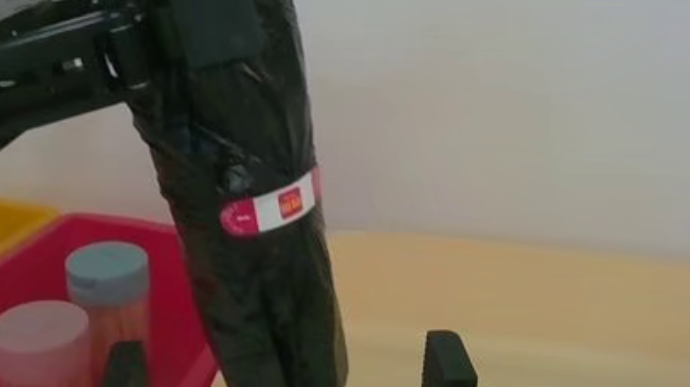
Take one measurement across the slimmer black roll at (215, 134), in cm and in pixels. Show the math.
Real size ≈ 4.2 cm
Edges: (150, 150), (310, 113)
Size in pixels = √((310 − 150)² + (150 − 113)²) = 164 px
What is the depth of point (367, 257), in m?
0.466
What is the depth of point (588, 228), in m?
0.462
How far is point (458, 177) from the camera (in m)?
0.474
